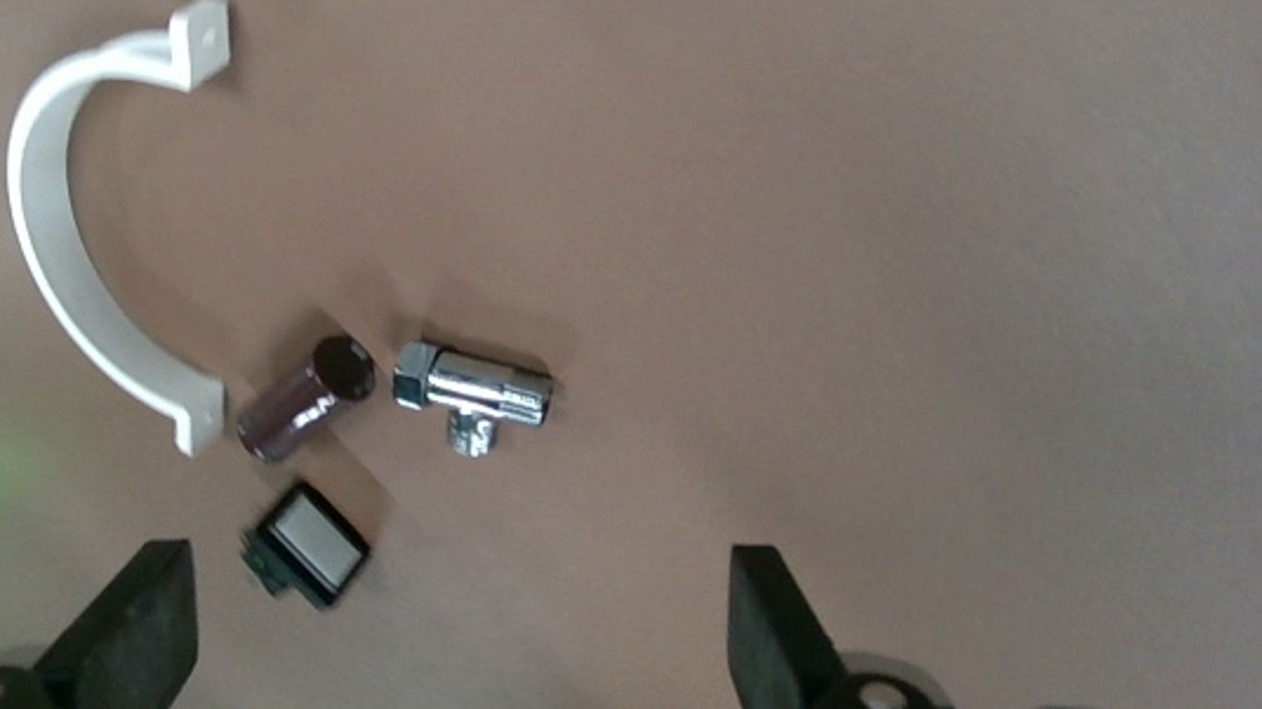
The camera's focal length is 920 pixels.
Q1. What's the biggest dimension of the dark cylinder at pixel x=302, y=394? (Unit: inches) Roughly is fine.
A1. 3 inches, roughly.

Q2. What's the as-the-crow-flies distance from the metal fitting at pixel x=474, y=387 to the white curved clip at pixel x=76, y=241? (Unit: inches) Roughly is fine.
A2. Roughly 8 inches in a straight line.

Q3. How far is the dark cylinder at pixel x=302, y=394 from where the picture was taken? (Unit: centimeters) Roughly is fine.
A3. 36 centimeters or so.

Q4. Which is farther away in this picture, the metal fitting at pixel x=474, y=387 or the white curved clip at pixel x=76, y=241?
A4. The white curved clip is farther.

